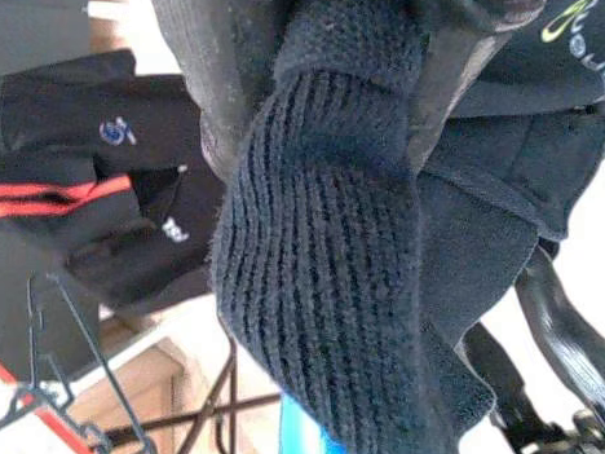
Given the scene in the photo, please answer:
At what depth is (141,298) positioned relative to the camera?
0.70m

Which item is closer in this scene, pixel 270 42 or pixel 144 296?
pixel 270 42

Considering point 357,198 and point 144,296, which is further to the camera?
point 144,296

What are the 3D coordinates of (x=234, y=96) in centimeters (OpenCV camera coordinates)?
(-0.9, -1.7, 6.6)

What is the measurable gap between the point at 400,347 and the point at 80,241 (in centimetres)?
67.4

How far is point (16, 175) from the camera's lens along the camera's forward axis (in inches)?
24.68

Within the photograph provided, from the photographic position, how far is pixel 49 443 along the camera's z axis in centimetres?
77.1

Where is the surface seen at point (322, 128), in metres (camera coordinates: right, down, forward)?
(0.002, -0.011, 0.056)

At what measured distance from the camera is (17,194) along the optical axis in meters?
0.62

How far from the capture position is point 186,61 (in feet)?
0.21

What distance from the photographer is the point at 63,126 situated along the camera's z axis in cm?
68.5

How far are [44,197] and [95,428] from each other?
0.35 m

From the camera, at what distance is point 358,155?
0.187 ft

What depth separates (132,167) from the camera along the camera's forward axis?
0.73 metres

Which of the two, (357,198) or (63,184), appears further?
(63,184)

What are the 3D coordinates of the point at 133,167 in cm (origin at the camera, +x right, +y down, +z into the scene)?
(-24.3, -8.7, 73.1)

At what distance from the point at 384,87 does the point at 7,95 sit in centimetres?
73.6

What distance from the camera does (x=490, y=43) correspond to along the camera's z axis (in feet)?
0.21

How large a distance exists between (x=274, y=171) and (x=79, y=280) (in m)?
0.66

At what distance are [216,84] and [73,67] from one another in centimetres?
77.8
